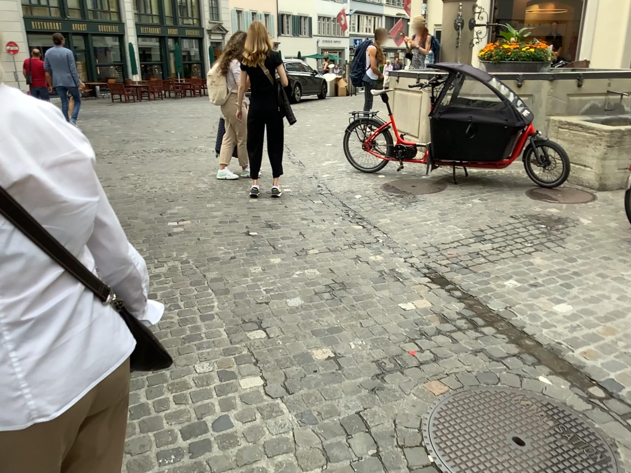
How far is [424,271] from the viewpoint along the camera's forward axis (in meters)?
3.63

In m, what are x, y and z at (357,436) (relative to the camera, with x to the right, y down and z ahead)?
(0.19, 0.78, 2.06)

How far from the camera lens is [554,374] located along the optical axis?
2457 millimetres

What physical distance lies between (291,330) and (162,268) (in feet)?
4.16

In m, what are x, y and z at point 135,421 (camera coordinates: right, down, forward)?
(-0.71, 0.76, 2.14)

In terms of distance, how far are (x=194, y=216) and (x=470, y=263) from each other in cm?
249

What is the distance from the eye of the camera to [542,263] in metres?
3.66

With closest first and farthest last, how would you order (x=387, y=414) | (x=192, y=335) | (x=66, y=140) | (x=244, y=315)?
1. (x=66, y=140)
2. (x=387, y=414)
3. (x=192, y=335)
4. (x=244, y=315)

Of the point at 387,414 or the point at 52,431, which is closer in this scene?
the point at 52,431

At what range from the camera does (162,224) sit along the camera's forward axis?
464 cm

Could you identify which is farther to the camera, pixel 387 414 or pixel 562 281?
pixel 562 281

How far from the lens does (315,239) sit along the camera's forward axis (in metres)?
4.29

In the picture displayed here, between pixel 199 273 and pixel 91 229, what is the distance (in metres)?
2.70

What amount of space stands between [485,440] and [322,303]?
1.36 meters

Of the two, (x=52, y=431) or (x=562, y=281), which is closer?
(x=52, y=431)

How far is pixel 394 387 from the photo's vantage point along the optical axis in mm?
2371

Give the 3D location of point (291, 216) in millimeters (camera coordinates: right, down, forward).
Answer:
(-179, -185, 4848)

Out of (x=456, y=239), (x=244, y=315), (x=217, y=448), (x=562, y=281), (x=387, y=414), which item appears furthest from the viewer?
(x=456, y=239)

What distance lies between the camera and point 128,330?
1.09m

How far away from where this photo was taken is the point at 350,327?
9.48 feet

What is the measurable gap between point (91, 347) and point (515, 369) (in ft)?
6.95

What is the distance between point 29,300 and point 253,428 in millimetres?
1431

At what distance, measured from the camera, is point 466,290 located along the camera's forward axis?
3.33 metres
